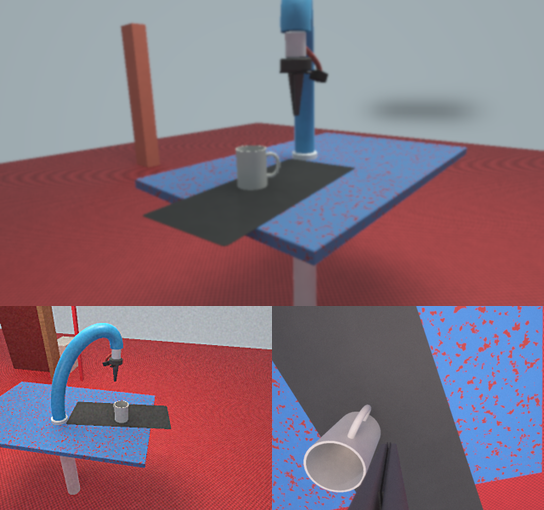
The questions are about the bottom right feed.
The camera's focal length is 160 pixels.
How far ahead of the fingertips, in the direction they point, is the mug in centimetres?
14.5 centimetres or so.
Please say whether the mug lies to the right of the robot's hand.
No
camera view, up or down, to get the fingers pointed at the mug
In the picture, down.
